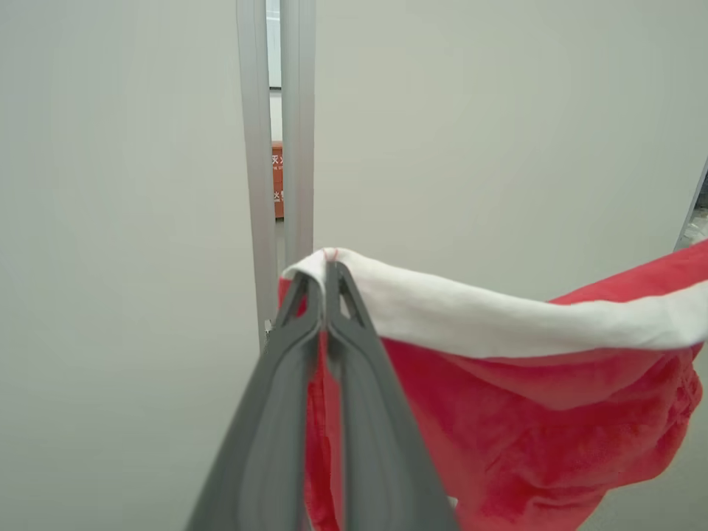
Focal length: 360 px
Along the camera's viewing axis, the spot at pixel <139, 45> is 0.323m out.
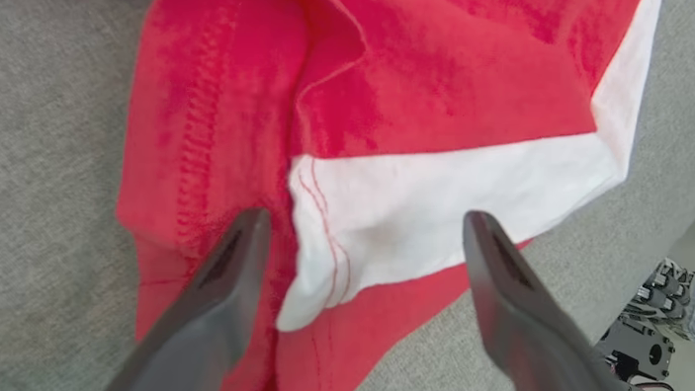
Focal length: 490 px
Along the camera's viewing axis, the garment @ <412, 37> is 0.124m out.
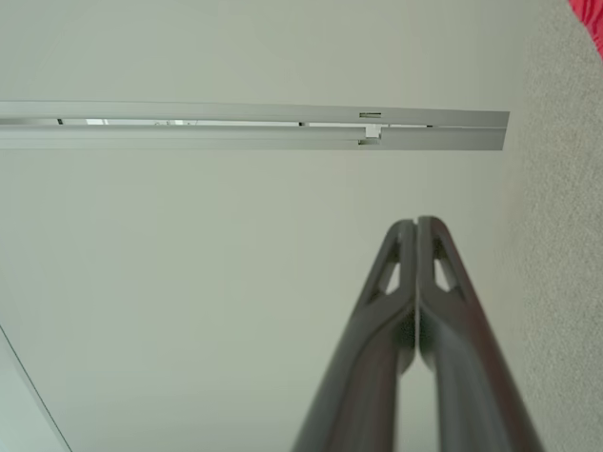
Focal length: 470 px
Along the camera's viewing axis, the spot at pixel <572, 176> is 0.251m out.
